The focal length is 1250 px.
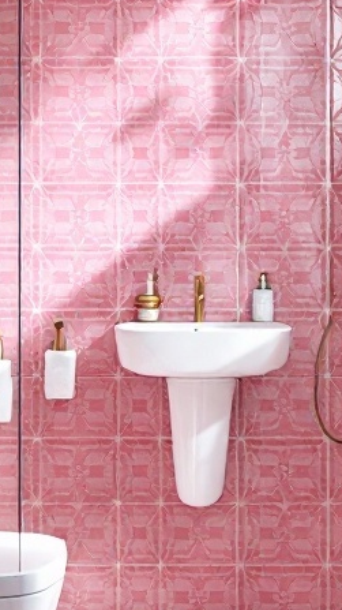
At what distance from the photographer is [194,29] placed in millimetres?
3845

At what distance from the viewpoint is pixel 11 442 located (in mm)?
2758

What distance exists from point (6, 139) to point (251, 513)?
1.67m

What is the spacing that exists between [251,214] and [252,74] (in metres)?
0.43

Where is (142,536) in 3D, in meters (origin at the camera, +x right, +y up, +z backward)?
(-0.09, -0.71, -3.89)

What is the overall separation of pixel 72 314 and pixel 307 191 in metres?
0.82

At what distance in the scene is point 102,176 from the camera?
3858mm

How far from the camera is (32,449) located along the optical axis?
387cm

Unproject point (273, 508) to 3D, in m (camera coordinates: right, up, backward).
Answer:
(0.31, -0.63, -3.89)

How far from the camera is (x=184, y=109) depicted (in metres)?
3.85

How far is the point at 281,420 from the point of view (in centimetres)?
389

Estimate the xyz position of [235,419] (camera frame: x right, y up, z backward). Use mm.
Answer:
(197, -353, -3890)

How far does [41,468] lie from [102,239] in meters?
0.73

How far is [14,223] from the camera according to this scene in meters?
2.73

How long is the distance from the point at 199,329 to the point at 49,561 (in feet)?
3.34

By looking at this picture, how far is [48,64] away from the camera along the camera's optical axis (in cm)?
383

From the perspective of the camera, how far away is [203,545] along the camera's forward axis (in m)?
3.89

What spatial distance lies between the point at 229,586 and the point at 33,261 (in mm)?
1170
